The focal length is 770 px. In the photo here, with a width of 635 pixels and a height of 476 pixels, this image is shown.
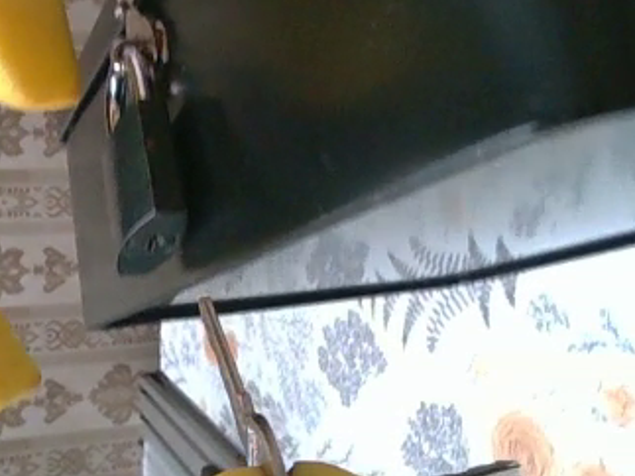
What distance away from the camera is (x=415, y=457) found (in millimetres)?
397

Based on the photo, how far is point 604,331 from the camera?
0.949 feet

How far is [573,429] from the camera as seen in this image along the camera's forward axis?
304 mm

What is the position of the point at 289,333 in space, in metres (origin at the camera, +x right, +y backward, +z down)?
(-0.019, -0.517, 0.063)

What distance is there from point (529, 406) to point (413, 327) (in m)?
0.083

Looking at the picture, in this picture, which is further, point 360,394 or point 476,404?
point 360,394

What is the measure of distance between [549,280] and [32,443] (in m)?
0.656

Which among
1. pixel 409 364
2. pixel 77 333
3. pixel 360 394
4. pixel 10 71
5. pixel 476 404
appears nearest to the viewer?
pixel 10 71

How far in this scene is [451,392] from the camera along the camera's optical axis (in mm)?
369

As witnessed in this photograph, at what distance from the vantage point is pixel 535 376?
32.0 centimetres

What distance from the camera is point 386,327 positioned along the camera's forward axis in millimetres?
416

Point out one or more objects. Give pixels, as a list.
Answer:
- key [217,353]
- padlock [146,166]

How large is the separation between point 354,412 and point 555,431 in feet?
0.505

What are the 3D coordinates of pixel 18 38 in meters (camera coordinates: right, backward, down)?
(-0.054, -0.134, -0.036)

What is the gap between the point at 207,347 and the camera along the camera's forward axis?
2.155 ft

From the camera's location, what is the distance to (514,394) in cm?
33.2

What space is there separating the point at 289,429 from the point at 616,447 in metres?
0.273

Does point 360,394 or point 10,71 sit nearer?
point 10,71
